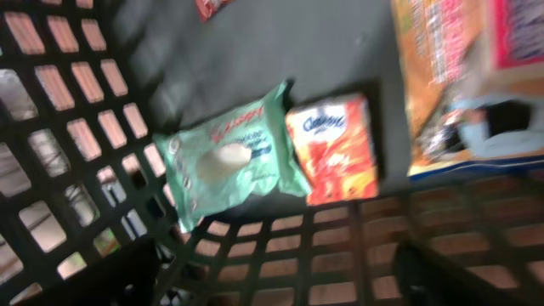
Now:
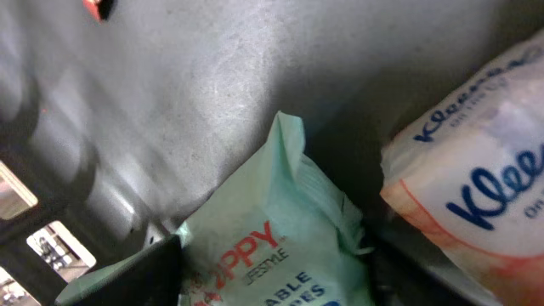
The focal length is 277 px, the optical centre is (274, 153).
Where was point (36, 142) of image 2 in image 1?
[131, 61]
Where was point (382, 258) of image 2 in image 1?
on the gripper
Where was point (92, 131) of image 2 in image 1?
[167, 65]
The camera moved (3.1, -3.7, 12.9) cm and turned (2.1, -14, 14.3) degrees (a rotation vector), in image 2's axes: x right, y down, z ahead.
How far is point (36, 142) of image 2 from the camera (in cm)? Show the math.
Same point in image 1: (131, 61)
Lens distortion: small
Without the rotation = (131, 61) rotated by (-2.1, 14, -14.3) degrees = (194, 106)
Disparity in x = 194 - 36 = 158 px
Pixels from centre = 194 - 274 = -80 px
Depth = (focal length * move right - pixels from centre * move ahead) / disparity = (277 * 3.1 - (-80) * 12.9) / 158 = (858.7 - (-1032)) / 158 = 1890.7 / 158 = 12.0 cm
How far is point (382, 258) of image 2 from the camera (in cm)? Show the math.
Same point in image 1: it moves with the camera, so can't triangulate
Depth: about 7.7 cm
